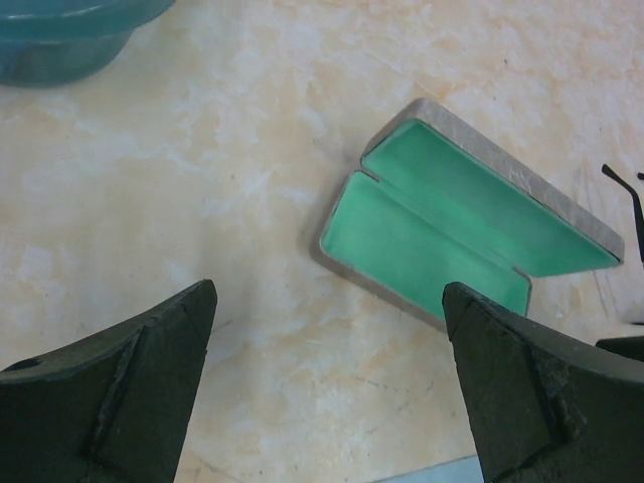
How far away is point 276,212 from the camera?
241 mm

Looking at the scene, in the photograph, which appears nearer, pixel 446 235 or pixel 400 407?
pixel 400 407

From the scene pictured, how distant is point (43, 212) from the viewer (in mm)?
194

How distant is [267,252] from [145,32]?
0.154 metres

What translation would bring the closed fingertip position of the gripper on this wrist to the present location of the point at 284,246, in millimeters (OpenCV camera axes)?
(-27, -17, 88)

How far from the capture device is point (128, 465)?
87 mm

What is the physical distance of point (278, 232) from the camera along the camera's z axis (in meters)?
0.238

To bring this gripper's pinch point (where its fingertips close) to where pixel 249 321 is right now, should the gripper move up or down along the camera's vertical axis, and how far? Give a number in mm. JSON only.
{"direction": "down", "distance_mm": 25}

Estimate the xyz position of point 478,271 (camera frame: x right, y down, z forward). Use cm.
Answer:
(11.1, 2.1, 28.7)

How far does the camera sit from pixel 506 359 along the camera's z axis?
9.6 centimetres

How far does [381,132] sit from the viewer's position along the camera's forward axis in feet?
0.752

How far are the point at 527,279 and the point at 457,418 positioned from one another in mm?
113

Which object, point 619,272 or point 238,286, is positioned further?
point 619,272

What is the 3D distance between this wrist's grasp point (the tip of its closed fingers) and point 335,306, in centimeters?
9.4

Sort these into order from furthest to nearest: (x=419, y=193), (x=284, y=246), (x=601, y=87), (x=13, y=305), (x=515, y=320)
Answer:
(x=601, y=87) > (x=419, y=193) > (x=284, y=246) > (x=13, y=305) > (x=515, y=320)

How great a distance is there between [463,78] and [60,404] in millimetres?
359

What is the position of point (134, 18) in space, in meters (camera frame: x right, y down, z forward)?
(-0.077, -0.090, 0.156)

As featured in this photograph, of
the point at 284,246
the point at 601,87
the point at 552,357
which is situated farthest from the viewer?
the point at 601,87

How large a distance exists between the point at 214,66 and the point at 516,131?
10.23 inches

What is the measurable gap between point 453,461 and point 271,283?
0.161m

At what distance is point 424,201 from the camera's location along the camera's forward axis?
0.264 metres

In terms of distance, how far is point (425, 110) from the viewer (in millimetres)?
193

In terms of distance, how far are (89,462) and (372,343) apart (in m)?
0.186

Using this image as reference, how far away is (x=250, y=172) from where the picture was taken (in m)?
0.241

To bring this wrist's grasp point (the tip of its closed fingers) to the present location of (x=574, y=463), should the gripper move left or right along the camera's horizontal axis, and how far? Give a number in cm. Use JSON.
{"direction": "right", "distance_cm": 4.5}

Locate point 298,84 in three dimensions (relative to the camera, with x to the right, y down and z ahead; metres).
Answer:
(-0.020, -0.109, 0.270)

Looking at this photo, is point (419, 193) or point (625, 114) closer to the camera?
point (419, 193)
